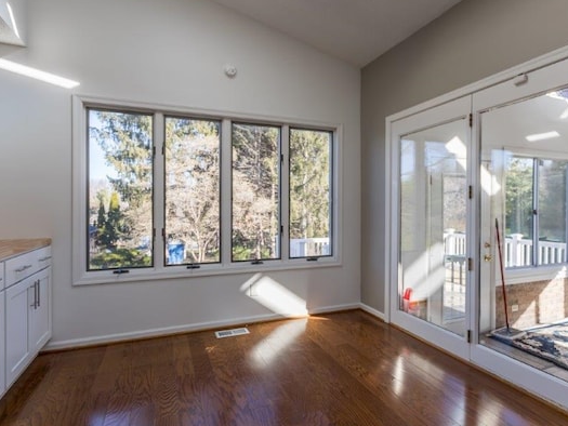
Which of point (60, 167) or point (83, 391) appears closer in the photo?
point (83, 391)

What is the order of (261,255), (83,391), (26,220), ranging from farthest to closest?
(261,255) > (26,220) > (83,391)

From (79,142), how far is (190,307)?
1916mm

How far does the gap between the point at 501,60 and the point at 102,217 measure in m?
3.70

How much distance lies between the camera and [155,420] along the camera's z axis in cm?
198

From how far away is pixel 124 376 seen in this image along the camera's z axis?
2486mm

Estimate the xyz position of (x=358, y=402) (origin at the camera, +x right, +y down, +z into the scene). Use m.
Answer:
(0.50, 1.26, 2.12)

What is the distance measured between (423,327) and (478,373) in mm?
673

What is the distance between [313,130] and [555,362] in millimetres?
3155

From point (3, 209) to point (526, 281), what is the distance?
4.75 meters

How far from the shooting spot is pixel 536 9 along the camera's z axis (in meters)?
2.20

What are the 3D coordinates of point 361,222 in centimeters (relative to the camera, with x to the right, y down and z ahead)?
(101, 12, 413)

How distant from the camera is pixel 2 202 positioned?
9.11 ft

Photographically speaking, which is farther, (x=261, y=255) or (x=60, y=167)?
(x=261, y=255)

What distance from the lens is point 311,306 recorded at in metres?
3.90

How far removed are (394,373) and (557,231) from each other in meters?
1.96

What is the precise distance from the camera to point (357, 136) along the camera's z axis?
4121mm

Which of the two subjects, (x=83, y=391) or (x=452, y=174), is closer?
(x=83, y=391)

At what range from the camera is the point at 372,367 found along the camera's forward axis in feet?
8.56

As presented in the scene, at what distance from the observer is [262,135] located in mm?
3756

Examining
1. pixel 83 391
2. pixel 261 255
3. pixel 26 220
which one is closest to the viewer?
pixel 83 391

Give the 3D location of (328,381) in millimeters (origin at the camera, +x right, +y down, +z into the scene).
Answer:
(333, 1263, 2395)

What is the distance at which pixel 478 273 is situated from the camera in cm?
269
